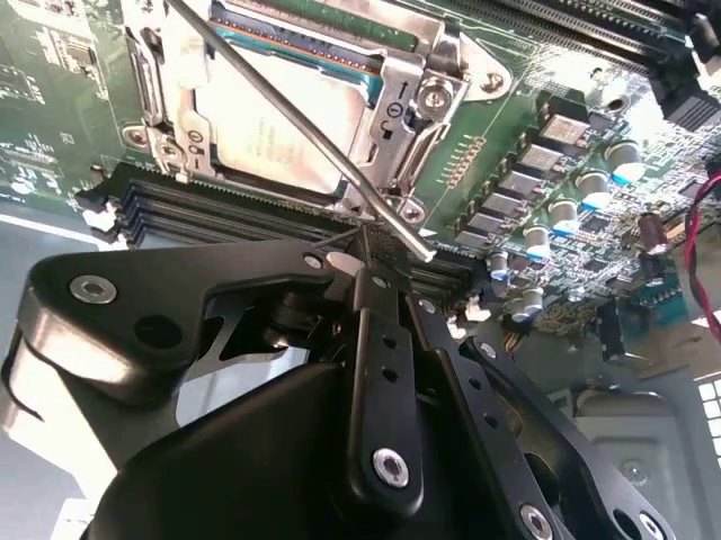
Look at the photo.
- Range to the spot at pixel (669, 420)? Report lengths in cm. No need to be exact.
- I'd estimate 16 centimetres.
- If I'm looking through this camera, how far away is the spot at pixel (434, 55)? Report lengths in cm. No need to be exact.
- About 10 centimetres from the camera.
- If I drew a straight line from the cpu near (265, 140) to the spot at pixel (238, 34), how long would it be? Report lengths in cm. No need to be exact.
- About 3 centimetres, straight-line.
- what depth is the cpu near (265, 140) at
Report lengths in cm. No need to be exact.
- Close to 13 centimetres.
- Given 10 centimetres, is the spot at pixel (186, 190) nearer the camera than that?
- no
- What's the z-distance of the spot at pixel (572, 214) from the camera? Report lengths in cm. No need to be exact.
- It's 14 centimetres away.
